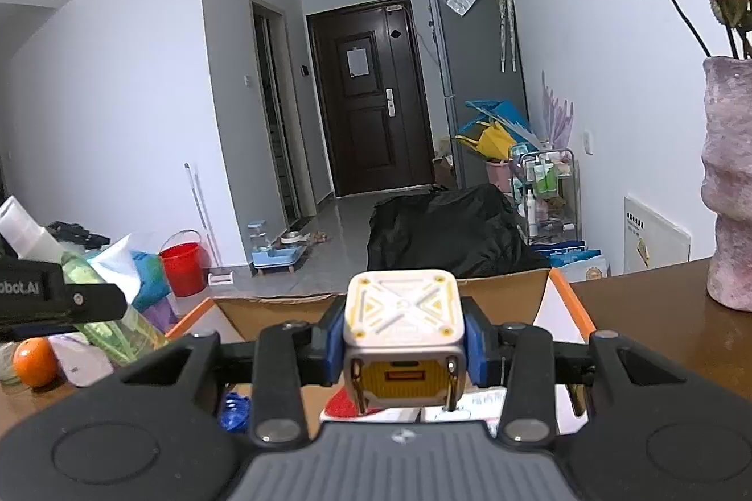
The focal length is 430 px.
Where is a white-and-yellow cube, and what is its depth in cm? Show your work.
Pixel: (402, 318)
Edges: (345, 342), (463, 337)
Size in the image = sqrt((463 - 345)**2 + (342 - 337)**2) = 118 px
True size ~ 3.2 cm
Distance = focal length * true size / size in the image = 430 * 3.2 / 118 = 11.7 cm
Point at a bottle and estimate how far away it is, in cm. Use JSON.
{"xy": [126, 338], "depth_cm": 17.5}
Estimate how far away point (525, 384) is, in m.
0.071
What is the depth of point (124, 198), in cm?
259.1
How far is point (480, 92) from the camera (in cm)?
274.2
